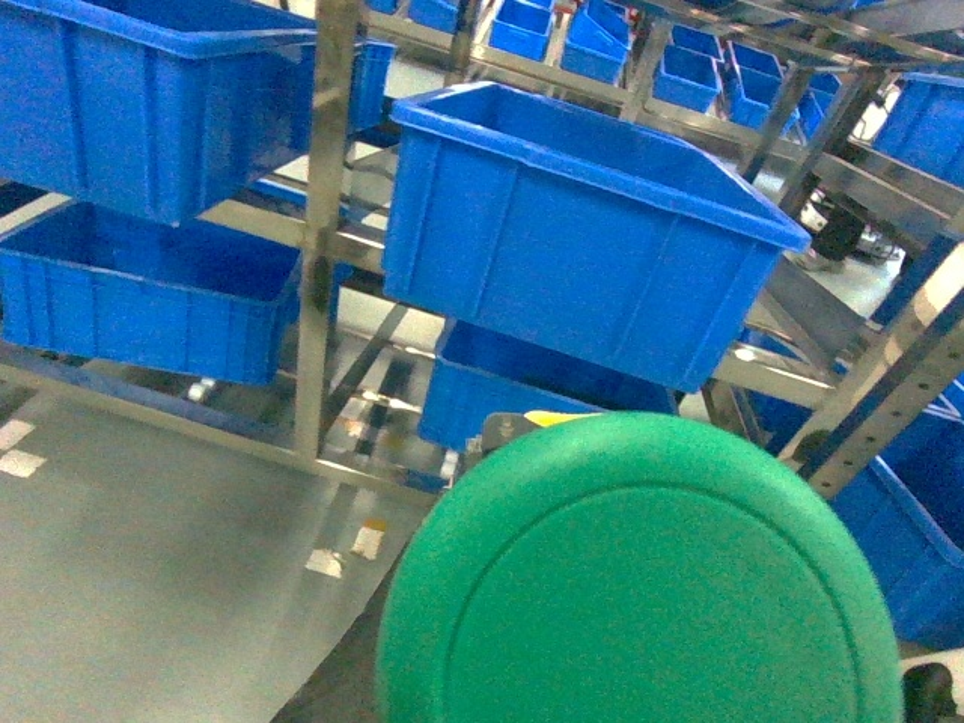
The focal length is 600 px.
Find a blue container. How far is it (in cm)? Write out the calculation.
Location: (553, 225)
Opposite edges: (398, 174), (758, 290)
Apparent size = sqrt((758 - 398)^2 + (290 - 174)^2) = 378 px
Physical size ≈ 32.8 cm
Depth = focal length * physical size / apparent size = 600 * 32.8 / 378 = 52.1 cm
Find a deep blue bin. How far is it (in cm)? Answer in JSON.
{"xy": [922, 134], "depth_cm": 112.0}
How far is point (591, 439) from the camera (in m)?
0.078
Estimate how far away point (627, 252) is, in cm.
51.7
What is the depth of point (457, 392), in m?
1.003
